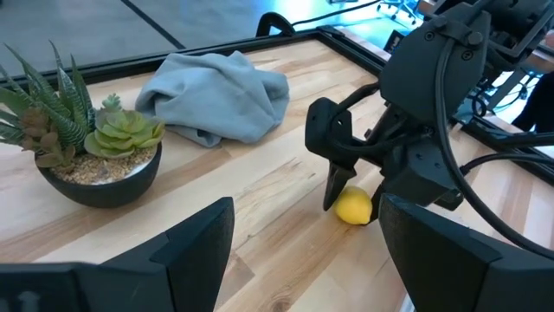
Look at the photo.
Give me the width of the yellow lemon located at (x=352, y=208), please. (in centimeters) 4.5 centimeters
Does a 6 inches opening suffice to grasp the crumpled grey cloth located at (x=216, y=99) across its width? no
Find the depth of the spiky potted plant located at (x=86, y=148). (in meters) 0.242 meters
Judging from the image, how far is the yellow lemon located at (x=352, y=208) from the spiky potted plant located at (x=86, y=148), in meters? 0.277 meters
